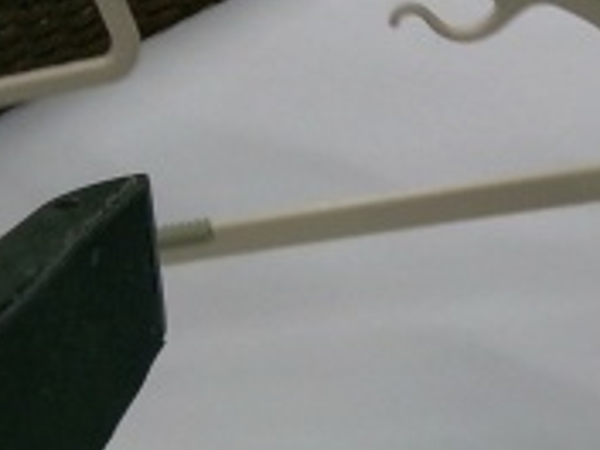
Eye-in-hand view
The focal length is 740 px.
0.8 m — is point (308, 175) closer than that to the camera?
Yes
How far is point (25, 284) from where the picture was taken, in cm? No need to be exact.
7 cm
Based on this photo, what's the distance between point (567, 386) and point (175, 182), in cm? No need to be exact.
22 cm
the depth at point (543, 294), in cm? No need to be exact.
27 cm
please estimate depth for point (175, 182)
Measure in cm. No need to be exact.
39 cm
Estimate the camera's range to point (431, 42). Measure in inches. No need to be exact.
17 in
